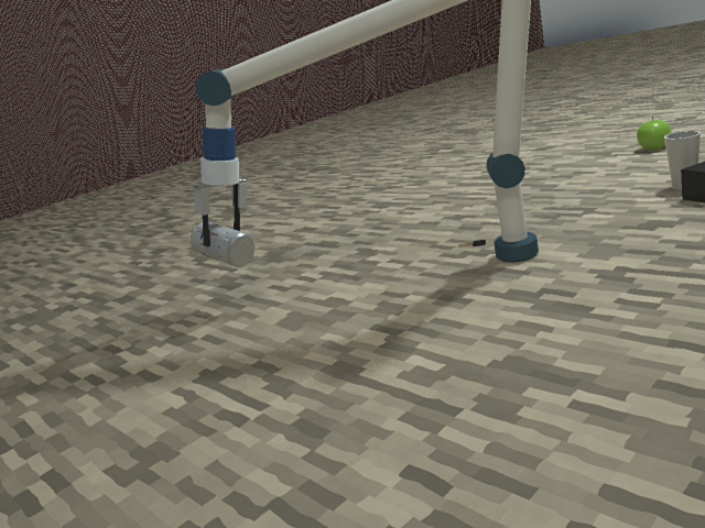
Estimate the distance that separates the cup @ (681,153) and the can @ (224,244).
Approximately 3.1 ft
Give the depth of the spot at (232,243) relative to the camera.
Approximately 3.8 ft
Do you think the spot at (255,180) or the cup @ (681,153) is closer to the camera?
The cup @ (681,153)
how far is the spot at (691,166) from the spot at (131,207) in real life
Approximately 6.9 ft
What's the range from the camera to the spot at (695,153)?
Approximately 4.2 ft
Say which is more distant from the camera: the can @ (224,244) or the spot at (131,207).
The spot at (131,207)
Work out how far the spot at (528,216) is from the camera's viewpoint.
Approximately 4.5 ft
